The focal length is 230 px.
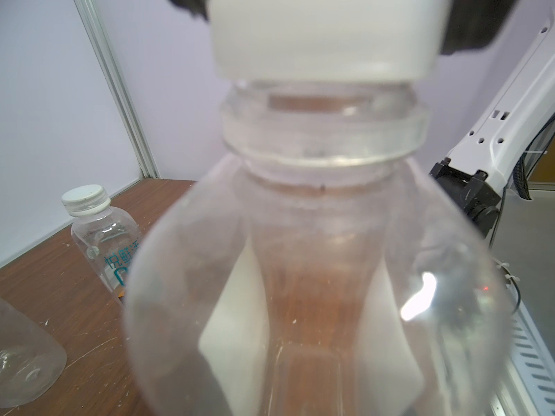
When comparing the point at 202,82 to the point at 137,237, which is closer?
the point at 137,237

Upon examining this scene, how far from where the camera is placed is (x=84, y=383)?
26.4cm

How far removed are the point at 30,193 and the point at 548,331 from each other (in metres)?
0.87

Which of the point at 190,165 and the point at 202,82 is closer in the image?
the point at 202,82

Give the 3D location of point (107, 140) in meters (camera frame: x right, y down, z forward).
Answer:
(-0.421, -0.155, 0.631)

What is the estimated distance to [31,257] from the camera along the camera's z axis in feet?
1.54

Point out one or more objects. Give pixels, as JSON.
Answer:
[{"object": "square bottle", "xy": [322, 251]}]

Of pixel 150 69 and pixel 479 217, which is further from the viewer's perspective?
pixel 150 69

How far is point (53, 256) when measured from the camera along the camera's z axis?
0.47m

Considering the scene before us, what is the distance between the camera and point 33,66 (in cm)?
49.4

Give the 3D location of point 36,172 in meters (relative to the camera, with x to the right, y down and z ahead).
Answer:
(-0.475, -0.065, 0.507)

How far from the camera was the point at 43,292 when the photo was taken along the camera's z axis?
0.39 meters

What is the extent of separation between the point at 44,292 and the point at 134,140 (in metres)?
0.42

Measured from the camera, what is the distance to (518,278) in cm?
31.6

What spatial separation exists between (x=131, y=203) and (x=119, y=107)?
0.763ft

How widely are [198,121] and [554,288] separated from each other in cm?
75.1

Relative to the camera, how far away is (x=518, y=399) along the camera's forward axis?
0.671ft

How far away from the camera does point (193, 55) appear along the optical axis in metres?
0.56
